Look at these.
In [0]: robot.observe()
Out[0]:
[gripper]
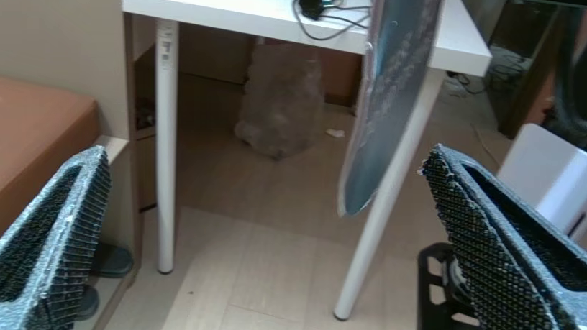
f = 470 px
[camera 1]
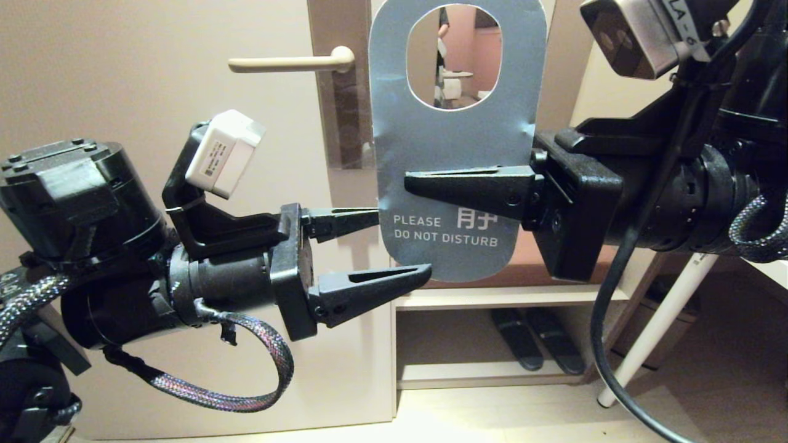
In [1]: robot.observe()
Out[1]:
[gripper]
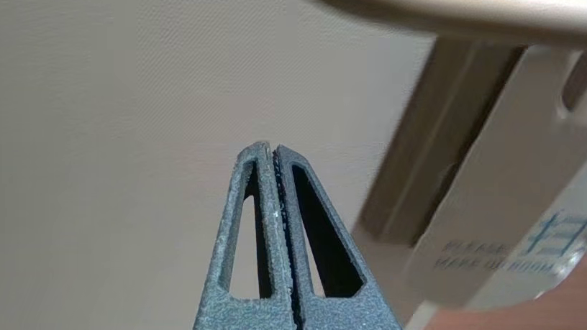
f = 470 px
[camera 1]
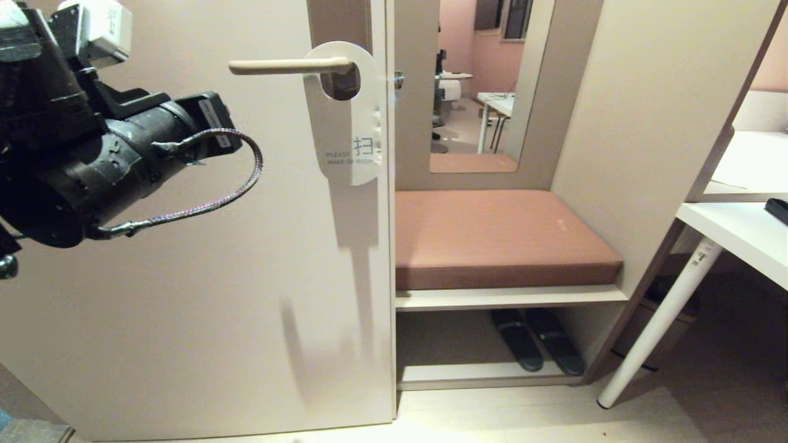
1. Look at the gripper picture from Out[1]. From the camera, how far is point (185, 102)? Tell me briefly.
21 centimetres or so.
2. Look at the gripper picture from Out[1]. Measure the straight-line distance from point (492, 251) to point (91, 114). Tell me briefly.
Straight line: 20 centimetres.
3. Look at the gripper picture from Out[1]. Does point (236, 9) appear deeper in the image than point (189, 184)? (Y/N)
N
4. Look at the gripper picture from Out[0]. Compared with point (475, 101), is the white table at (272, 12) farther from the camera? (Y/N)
N
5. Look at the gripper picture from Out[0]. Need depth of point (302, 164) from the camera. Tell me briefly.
Roughly 166 centimetres.
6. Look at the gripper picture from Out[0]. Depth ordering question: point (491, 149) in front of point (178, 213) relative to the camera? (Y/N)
N
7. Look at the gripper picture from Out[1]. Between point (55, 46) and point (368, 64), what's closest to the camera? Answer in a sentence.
The nearer one is point (55, 46).
